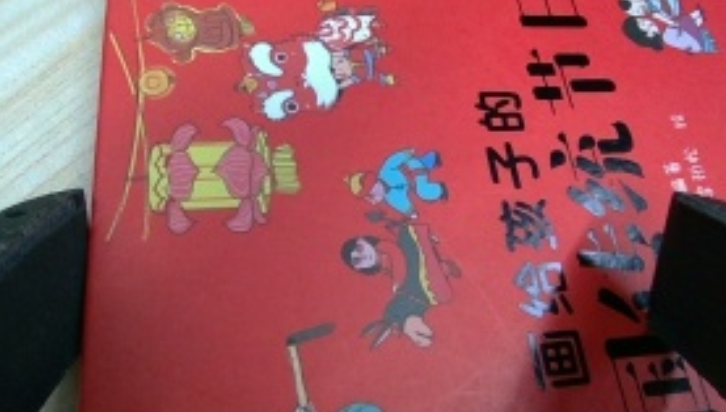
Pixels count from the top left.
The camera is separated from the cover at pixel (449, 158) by 10 cm.
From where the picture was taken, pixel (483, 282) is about 9 cm away.
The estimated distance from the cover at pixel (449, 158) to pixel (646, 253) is 4 cm.
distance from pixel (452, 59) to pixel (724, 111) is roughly 5 cm
